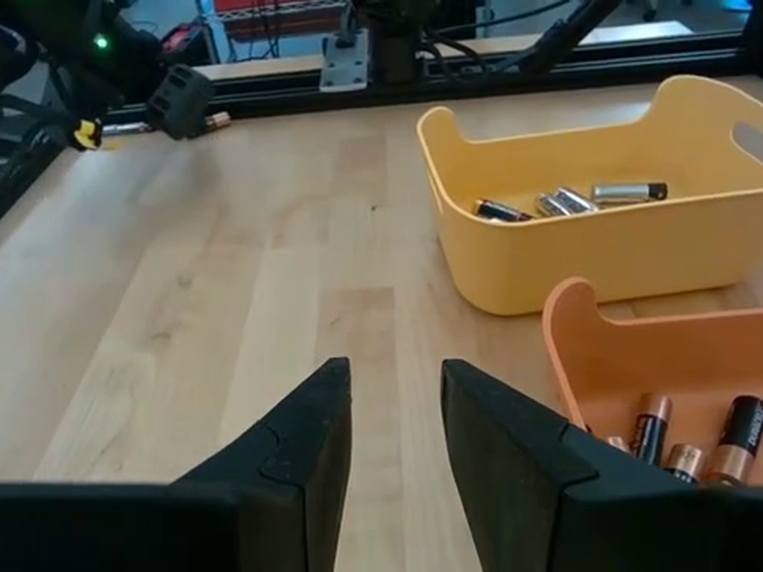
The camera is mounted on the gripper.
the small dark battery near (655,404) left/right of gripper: right
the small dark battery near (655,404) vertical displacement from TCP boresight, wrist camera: 75 mm down
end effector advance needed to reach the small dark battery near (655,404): 110 mm
